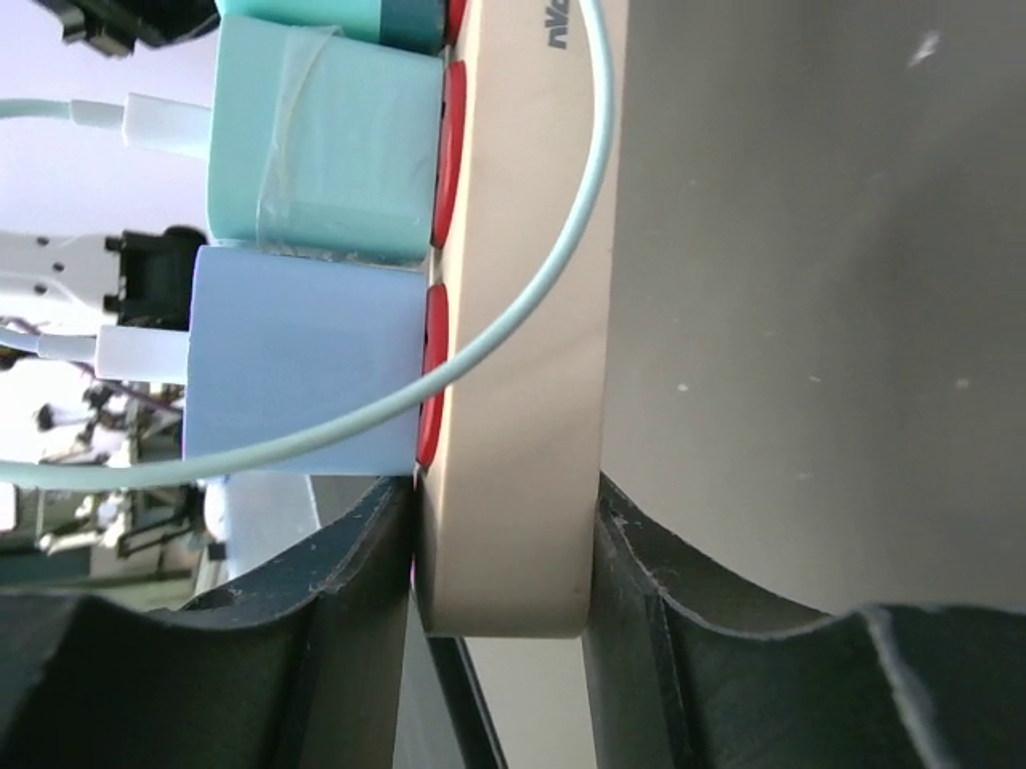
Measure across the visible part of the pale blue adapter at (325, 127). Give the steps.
Physical size ≈ 3.9 cm
Edge pixels: (311, 249), (336, 36)
Size in pixels = √((336 − 311)² + (249 − 36)²) = 214 px
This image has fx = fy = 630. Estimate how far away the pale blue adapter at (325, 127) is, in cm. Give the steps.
Depth = focal length × physical size / size in pixels = 630 × 3.9 / 214 = 11.5 cm
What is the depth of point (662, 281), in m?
0.212
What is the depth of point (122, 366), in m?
0.114
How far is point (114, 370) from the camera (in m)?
0.114
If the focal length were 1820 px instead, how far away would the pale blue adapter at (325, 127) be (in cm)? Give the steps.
Depth = focal length × physical size / size in pixels = 1820 × 3.9 / 214 = 33.2 cm
